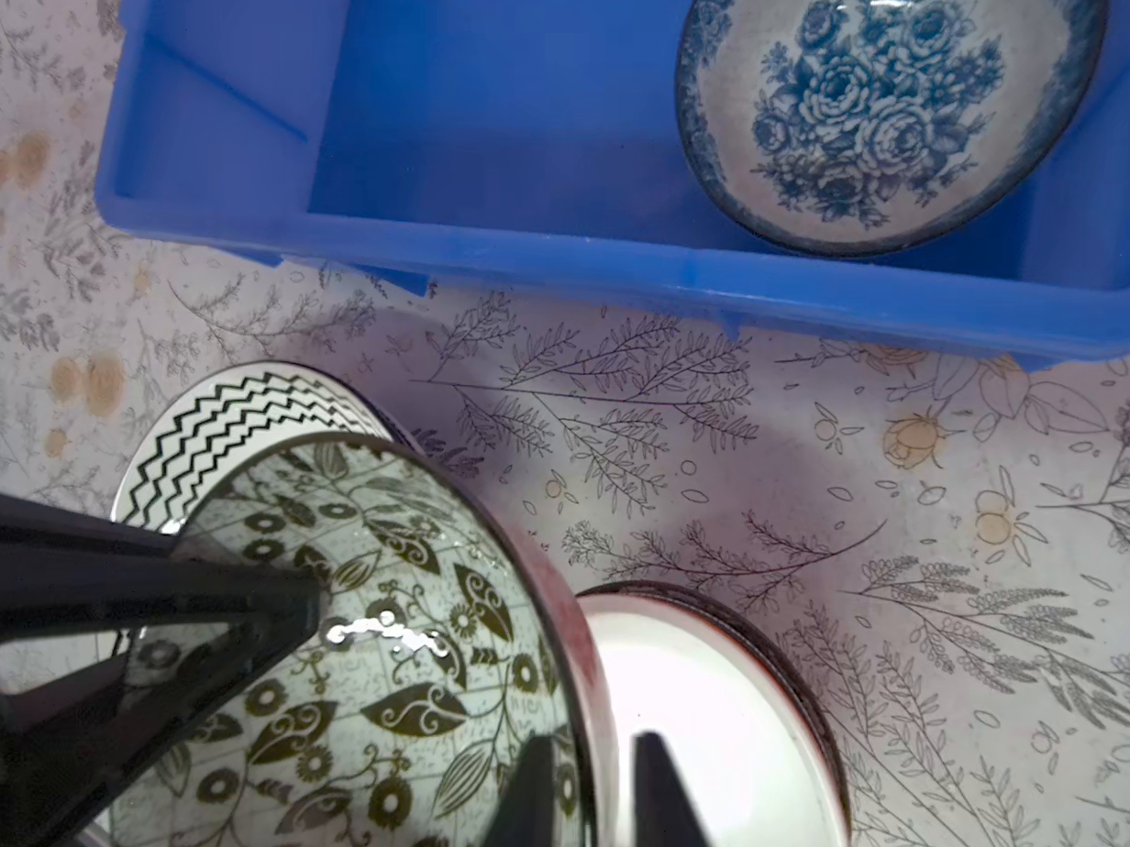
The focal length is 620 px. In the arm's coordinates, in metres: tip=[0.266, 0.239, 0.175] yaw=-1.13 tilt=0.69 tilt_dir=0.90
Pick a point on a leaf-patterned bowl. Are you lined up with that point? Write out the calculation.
Leaf-patterned bowl: pixel (301, 835)
Where the gripper would land if it went straight down: (587, 772)
Error right in the picture: about -0.086 m
Error up in the picture: about -0.035 m
Picture right, in the arm's axes = (cos(yaw), sin(yaw)) = (cos(-1.13), sin(-1.13)) = (0.427, -0.904)
Picture up, in the arm's axes = (-sin(yaw), cos(yaw)) = (0.904, 0.427)
Move = error right * picture right + error up * picture up = -0.086 * (0.427, -0.904) + (-0.035) * (0.904, 0.427) = (-0.068, 0.063) m
Target = tip + move = (0.266, 0.239) + (-0.068, 0.063) = (0.198, 0.302) m
Distance to move = sqrt((-0.068)^2 + 0.063^2) = 0.093 m
Lined up (within 0.02 m)? 0.093 >= 0.02, so no
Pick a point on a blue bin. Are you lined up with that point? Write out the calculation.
Blue bin: pixel (398, 63)
Where the gripper would land if it went straight down: (587, 772)
Error right in the picture: about -0.158 m
Error up in the picture: about 0.256 m
Picture right, in the arm's axes = (cos(yaw), sin(yaw)) = (cos(-1.13), sin(-1.13)) = (0.427, -0.904)
Picture up, in the arm's axes = (-sin(yaw), cos(yaw)) = (0.904, 0.427)
Move = error right * picture right + error up * picture up = -0.158 * (0.427, -0.904) + 0.256 * (0.904, 0.427) = (0.164, 0.252) m
Target = tip + move = (0.266, 0.239) + (0.164, 0.252) = (0.430, 0.491) m
Distance to move = sqrt(0.164^2 + 0.252^2) = 0.301 m
Lined up (within 0.02 m)? 0.301 >= 0.02, so no
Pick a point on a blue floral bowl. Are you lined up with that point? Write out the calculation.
Blue floral bowl: pixel (893, 33)
Where the gripper would land if it went straight down: (587, 772)
Error right in the picture: about 0.069 m
Error up in the picture: about 0.195 m
Picture right, in the arm's axes = (cos(yaw), sin(yaw)) = (cos(-1.13), sin(-1.13)) = (0.427, -0.904)
Picture up, in the arm's axes = (-sin(yaw), cos(yaw)) = (0.904, 0.427)
Move = error right * picture right + error up * picture up = 0.069 * (0.427, -0.904) + 0.195 * (0.904, 0.427) = (0.206, 0.021) m
Target = tip + move = (0.266, 0.239) + (0.206, 0.021) = (0.472, 0.260) m
Distance to move = sqrt(0.206^2 + 0.021^2) = 0.207 m
Lined up (within 0.02 m)? 0.207 >= 0.02, so no
